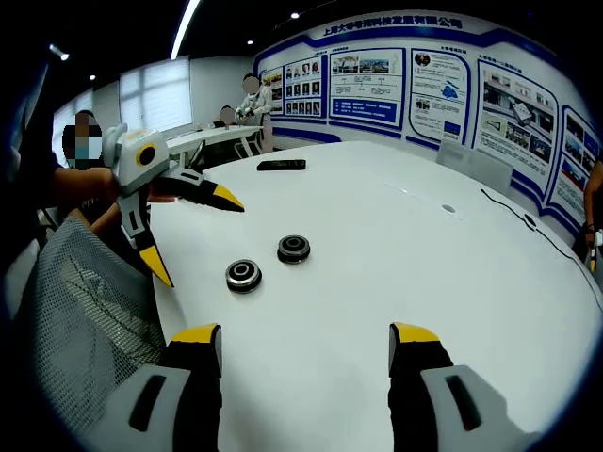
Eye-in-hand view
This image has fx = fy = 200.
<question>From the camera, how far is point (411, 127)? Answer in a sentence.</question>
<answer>The range from the camera to point (411, 127) is 1707 mm.</answer>
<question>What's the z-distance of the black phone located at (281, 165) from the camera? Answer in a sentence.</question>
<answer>The camera is separated from the black phone located at (281, 165) by 587 mm.</answer>
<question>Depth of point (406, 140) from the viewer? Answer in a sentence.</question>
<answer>Point (406, 140) is at a depth of 1828 mm.</answer>
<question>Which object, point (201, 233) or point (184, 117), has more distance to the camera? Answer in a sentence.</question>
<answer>Between point (184, 117) and point (201, 233), the one that lies farther from the camera is point (184, 117).</answer>
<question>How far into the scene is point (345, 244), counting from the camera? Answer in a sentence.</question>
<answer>In this image, the depth of point (345, 244) is roughly 296 mm.</answer>
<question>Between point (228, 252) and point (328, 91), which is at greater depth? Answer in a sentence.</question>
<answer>Of point (228, 252) and point (328, 91), the one with the larger depth is point (328, 91).</answer>
